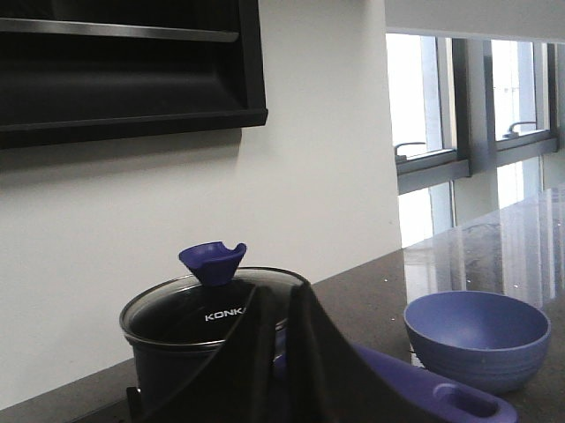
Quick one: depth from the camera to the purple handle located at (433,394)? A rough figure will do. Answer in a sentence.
I'd estimate 21 centimeters.
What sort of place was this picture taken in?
It looks like an indoor kitchen area with a dark, shiny countertop.
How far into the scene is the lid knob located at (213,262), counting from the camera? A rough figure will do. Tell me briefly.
38 centimeters or so.
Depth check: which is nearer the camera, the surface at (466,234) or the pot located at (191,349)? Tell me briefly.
Should be the pot located at (191,349).
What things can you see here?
I can see a dark lidded pot, a bluish bowl, a purple-blue handle-like piece, a black shelf and some windows.
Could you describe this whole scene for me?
A dark pot with a glass lid and a blue knob sits near a white wall, with a black shelf above it. A bluish bowl rests to the right, and bright windows line the far side. Dark, blurry shapes block part of the view at the bottom.
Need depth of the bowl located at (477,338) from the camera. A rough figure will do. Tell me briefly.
Maybe 52 centimeters.
